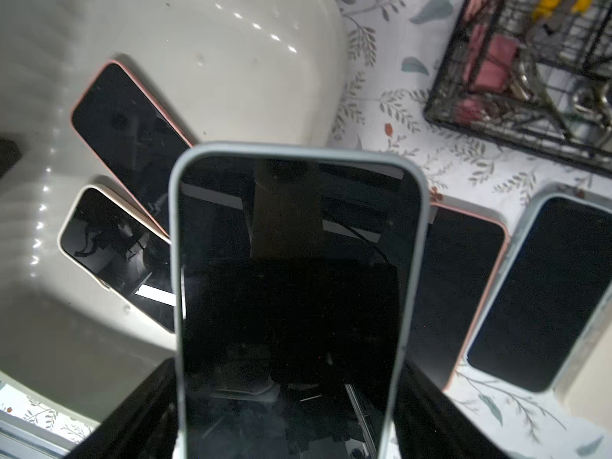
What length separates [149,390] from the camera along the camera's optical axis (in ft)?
0.226

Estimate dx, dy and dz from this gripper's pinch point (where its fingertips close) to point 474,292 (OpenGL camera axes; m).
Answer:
(0.146, 0.000, -0.131)

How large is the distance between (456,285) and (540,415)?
14.0cm

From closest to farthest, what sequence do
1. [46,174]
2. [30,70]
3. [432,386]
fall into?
[432,386] → [30,70] → [46,174]

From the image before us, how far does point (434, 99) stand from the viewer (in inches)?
8.32

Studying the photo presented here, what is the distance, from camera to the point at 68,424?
0.949ft

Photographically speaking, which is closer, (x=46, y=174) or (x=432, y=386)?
(x=432, y=386)

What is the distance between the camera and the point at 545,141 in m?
0.212

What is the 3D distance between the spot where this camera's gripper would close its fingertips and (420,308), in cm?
17.2

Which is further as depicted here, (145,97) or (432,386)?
(145,97)

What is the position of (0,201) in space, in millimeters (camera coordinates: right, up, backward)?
(-255, 22, -198)

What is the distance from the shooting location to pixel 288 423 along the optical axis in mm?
88

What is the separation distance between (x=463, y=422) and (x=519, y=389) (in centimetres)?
24.8

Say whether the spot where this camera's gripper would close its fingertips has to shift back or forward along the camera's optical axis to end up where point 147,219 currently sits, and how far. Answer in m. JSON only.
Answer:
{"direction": "forward", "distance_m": 0.130}

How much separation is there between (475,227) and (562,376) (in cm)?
14.8

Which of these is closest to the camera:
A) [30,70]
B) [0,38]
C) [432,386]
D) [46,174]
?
[432,386]

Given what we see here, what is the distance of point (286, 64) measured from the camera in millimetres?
209

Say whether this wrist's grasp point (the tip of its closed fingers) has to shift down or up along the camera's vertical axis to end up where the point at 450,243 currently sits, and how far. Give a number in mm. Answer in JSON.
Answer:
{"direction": "up", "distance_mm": 39}

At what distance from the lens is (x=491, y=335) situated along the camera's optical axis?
0.761ft

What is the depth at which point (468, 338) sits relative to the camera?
0.233 meters

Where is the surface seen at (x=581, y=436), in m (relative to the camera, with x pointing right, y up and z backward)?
(0.242, -0.170, -0.247)

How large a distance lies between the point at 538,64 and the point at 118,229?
36.7cm

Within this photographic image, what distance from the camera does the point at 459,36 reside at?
20.0cm

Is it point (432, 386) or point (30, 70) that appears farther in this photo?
point (30, 70)

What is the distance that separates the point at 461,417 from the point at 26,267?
0.351 metres

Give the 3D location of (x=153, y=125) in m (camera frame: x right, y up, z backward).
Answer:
(-0.132, 0.084, -0.212)

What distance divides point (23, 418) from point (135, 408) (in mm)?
419
